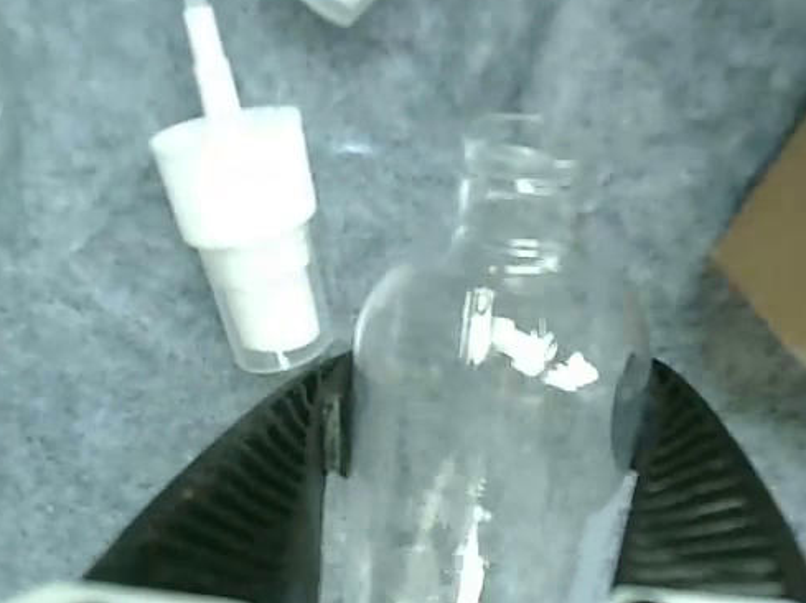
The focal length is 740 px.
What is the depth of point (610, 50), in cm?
12.1
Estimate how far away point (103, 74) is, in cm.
12.3
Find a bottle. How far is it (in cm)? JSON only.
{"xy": [501, 358], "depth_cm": 10.5}
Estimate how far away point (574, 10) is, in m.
0.119
